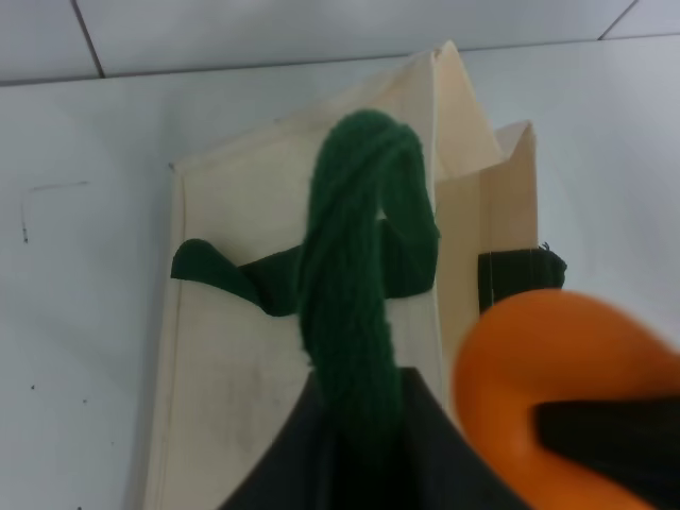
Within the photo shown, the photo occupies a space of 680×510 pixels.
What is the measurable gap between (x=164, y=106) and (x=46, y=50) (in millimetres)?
83

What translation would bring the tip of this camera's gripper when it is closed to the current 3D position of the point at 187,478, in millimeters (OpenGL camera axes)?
(-104, -109, -288)

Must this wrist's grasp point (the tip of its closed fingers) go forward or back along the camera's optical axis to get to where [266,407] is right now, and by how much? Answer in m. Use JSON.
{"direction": "forward", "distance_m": 0.300}

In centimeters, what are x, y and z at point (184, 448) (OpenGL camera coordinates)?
(-10.4, -12.2, -41.8)

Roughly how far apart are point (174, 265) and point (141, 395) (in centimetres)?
8.9

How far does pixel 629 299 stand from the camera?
19.69 inches

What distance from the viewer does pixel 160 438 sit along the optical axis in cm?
42.1

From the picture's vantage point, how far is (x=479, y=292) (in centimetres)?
46.3

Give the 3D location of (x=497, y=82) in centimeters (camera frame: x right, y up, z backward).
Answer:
(12.2, 14.2, -52.0)

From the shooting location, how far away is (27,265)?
43.6cm

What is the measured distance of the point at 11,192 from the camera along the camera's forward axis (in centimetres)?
44.4

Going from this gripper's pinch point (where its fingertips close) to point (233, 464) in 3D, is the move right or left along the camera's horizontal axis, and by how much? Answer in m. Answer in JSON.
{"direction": "left", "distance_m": 0.075}

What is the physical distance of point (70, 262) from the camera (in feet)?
1.445

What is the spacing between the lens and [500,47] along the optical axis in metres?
0.526

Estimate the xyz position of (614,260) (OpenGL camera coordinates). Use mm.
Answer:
(209, -1, -504)

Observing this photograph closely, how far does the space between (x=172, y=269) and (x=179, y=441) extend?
0.114m

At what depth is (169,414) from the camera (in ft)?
1.392

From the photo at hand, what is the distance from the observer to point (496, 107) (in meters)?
0.514

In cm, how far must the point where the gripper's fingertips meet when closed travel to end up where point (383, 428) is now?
2.7

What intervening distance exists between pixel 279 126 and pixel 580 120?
24.4cm

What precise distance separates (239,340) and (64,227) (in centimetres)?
14.3

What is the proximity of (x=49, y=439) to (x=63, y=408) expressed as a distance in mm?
20
